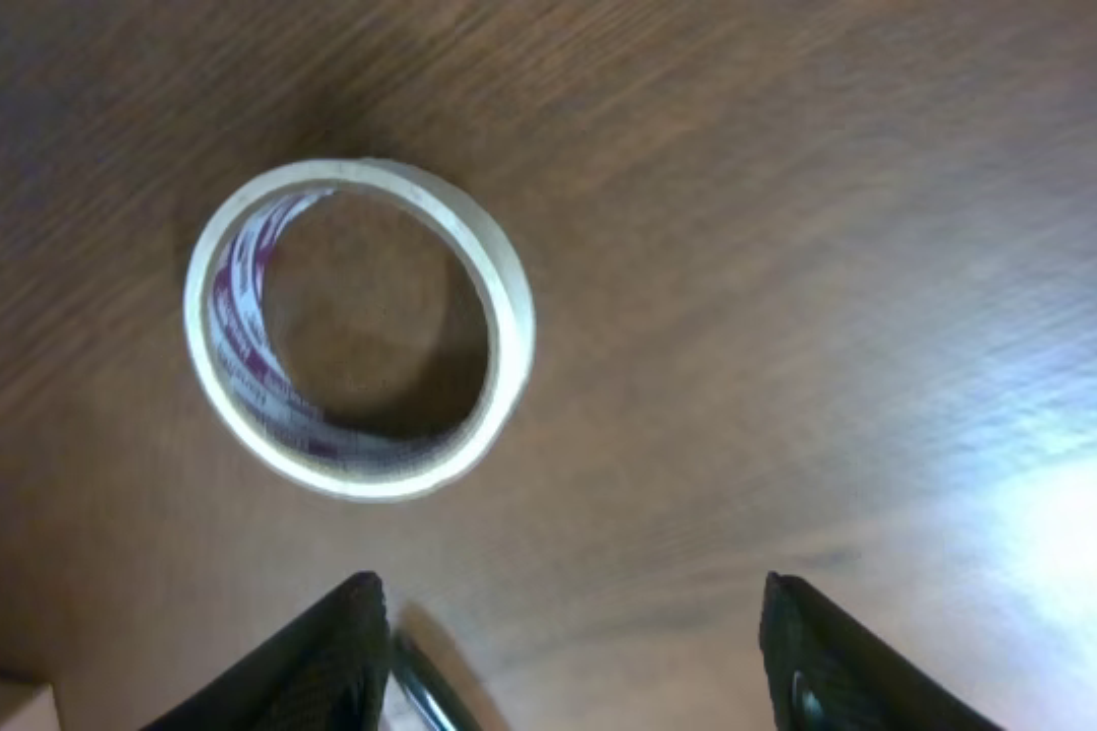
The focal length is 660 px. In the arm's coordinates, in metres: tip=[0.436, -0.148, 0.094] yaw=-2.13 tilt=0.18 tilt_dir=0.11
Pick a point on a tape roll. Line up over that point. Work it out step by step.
Tape roll: at (356, 466)
Where the gripper would land: (621, 383)
Error right in the image ≈ -0.075 m
Error up in the image ≈ -0.022 m
Image right, in the arm's axes = (cos(yaw), sin(yaw)) = (cos(-2.13), sin(-2.13)) = (-0.531, -0.848)
Image up, in the arm's axes = (-sin(yaw), cos(yaw)) = (0.848, -0.531)
Move = error right * image right + error up * image up = -0.075 * (-0.531, -0.848) + (-0.022) * (0.848, -0.531) = (0.021, 0.075) m
New position = tip + move = (0.436, -0.148) + (0.021, 0.075) = (0.457, -0.073) m
Distance to move = sqrt(0.021^2 + 0.075^2) = 0.078 m
Already lined up (within 0.02 m)? 0.078 >= 0.02, so no
